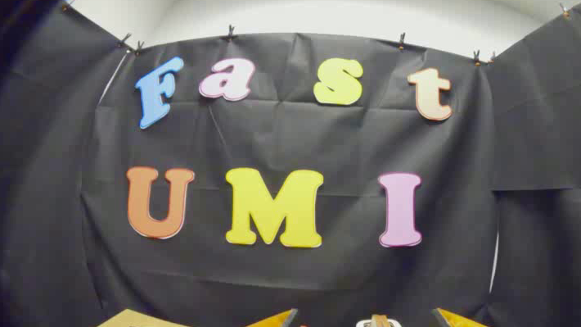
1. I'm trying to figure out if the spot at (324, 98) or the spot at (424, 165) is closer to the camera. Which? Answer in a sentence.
The spot at (424, 165) is closer.
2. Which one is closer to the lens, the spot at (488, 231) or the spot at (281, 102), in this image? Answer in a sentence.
The spot at (488, 231) is nearer.
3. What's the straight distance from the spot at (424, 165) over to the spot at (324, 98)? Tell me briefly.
Around 518 millimetres.
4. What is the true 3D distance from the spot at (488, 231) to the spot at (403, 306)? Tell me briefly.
490 millimetres
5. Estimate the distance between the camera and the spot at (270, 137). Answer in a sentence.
Its depth is about 1044 millimetres.
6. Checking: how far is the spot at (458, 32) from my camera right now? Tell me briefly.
1168 millimetres or so.
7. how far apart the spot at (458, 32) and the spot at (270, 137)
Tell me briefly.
Just about 1309 millimetres.
